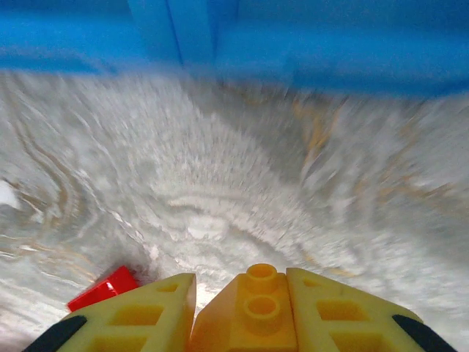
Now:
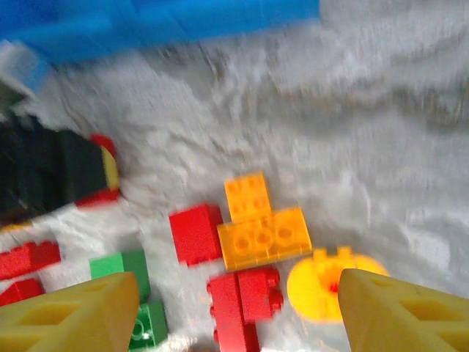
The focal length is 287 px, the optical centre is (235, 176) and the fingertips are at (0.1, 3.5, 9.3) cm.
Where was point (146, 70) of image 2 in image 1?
[184, 105]
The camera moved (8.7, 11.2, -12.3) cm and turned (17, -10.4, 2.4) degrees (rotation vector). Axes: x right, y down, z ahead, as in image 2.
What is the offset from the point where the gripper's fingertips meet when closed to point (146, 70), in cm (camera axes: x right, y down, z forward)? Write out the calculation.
Match in image 1: (184, 105)
Lens distortion: small
Without the rotation = (184, 105) rotated by (-17, 10.4, -2.4) degrees = (237, 193)
Parallax in y = 193 - 70 = 123 px
Pixels from centre = 193 - 176 = 17 px
Depth = (focal length * move down - pixels from centre * move ahead) / parallax = (287 * 11.2 - 17 * (-12.3)) / 123 = (3214.4 - (-209.1)) / 123 = 3423.5 / 123 = 27.8 cm
Right of the camera ≈ -8.7 cm
Down from the camera ≈ -10.4 cm
From the fingertips = (right, down, depth) - fingertips = (-8.7, -10.4, 27.8) - (0.1, 3.5, 9.3) = (-8.8, -13.9, 18.5) cm
Between the fingers? no
